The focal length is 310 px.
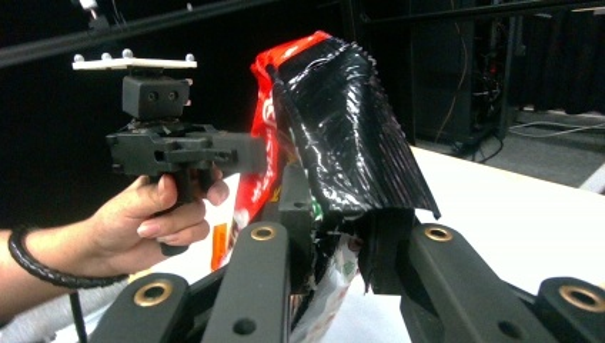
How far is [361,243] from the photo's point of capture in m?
0.085

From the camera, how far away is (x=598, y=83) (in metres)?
1.684

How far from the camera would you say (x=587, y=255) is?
0.341m

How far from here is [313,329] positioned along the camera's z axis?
95 millimetres

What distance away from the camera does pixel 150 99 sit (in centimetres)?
24.3

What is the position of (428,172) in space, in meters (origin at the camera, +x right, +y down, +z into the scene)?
(0.224, 0.002, 0.547)

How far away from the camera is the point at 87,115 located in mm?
1069

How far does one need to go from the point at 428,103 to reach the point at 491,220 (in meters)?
1.319

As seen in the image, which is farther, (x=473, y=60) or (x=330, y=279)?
(x=473, y=60)

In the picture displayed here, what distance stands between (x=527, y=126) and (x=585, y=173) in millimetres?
529

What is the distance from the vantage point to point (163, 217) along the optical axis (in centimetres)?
24.5

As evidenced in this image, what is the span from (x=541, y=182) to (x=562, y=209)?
0.067 metres

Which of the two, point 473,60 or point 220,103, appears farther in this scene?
point 473,60

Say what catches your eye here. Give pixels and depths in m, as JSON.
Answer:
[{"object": "pouch", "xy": [348, 135], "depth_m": 0.086}]

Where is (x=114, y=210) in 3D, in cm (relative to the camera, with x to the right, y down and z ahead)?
(-14.8, 3.1, 24.4)

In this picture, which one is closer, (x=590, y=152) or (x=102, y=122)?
(x=102, y=122)

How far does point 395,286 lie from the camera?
8.1 centimetres

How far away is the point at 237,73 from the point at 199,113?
9.26 inches
